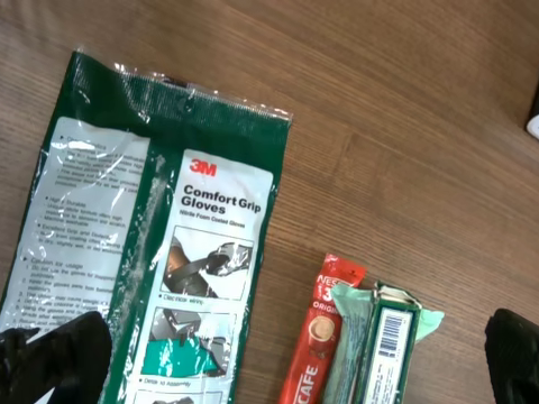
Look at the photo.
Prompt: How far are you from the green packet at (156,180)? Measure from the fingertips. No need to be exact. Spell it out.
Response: Fifteen centimetres

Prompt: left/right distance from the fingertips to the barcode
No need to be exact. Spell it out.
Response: Right by five centimetres

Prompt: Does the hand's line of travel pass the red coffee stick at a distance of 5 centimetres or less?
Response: No

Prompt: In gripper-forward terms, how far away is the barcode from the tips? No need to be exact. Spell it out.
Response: Eight centimetres

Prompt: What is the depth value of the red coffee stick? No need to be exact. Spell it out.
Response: Twenty-six centimetres

